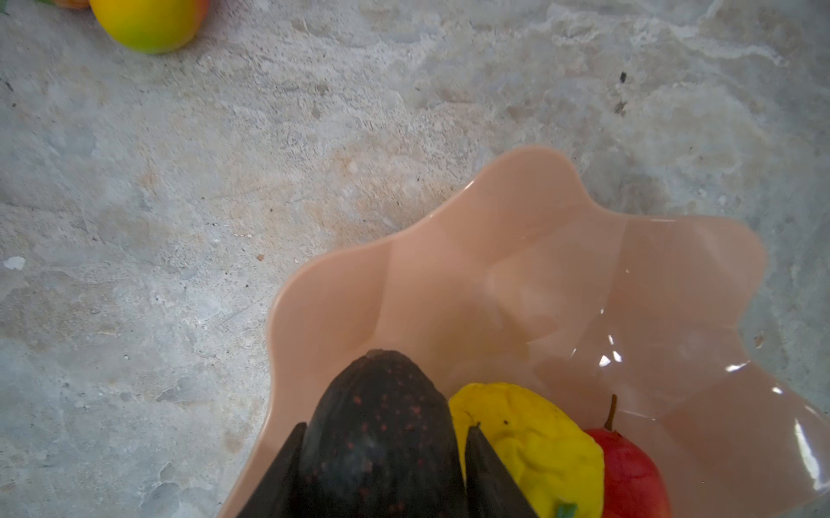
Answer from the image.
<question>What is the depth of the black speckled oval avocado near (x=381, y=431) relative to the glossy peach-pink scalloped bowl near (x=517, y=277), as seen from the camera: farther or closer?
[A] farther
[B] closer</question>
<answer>[B] closer</answer>
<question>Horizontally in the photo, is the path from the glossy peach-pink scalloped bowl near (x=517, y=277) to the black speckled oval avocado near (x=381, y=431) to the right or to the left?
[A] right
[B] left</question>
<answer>[B] left</answer>
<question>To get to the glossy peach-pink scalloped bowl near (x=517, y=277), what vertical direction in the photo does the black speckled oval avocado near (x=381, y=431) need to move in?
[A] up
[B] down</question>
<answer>[A] up</answer>
